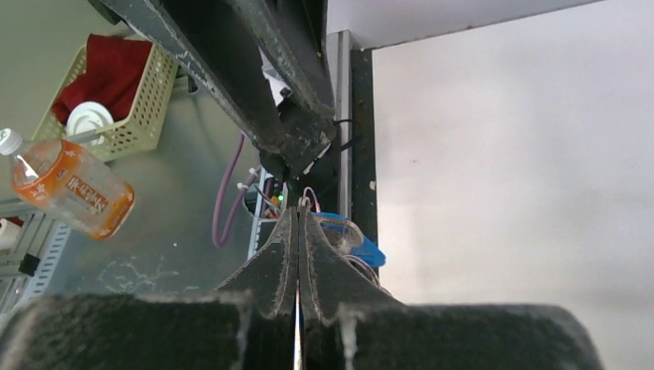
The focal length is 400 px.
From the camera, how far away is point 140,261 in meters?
0.554

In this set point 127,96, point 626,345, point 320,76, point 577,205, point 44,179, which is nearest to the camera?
point 320,76

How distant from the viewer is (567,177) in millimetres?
457

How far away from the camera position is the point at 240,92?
0.138 m

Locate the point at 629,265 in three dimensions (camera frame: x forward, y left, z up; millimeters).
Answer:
(395, -283, -76)

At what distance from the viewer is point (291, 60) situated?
12.1 centimetres

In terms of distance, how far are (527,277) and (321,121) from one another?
0.852 feet

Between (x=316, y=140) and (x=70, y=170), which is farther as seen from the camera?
(x=70, y=170)

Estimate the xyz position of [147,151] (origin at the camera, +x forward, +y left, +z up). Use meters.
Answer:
(0.679, 0.313, 0.058)

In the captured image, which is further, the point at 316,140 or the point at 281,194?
the point at 281,194

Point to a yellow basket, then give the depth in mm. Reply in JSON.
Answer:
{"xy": [113, 91], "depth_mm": 723}

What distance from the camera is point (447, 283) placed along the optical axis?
0.433m

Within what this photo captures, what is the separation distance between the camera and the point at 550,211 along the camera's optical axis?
0.442m

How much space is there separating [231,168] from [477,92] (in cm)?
36.2

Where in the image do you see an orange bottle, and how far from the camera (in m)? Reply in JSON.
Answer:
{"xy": [71, 189], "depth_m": 0.511}

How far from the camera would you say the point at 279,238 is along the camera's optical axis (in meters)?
0.112

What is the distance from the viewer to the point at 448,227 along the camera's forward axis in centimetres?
46.5

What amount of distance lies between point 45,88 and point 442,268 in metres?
1.126

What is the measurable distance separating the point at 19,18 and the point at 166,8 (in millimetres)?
1038
